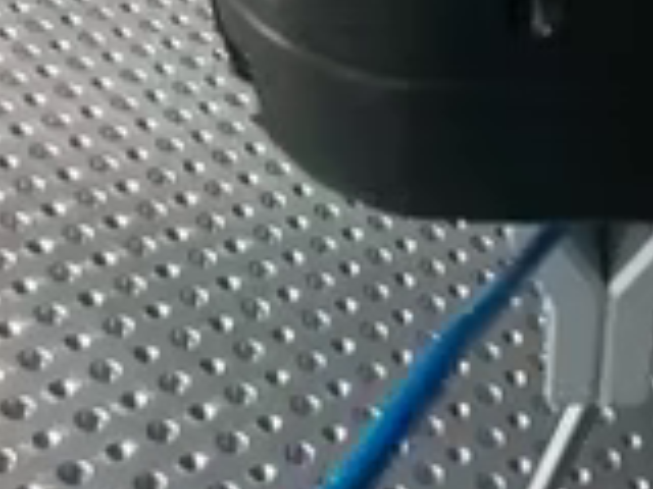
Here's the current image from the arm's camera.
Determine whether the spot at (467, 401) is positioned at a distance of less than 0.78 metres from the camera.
yes
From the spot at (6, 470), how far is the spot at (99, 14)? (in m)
They're about 0.246 metres apart.
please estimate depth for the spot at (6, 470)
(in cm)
Its depth is about 35.0 centimetres.
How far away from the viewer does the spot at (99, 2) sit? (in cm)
That's 54.5 centimetres.
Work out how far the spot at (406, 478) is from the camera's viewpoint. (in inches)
It's roughly 14.6 inches from the lens.
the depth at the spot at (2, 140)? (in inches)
Somewhere near 18.1 inches.
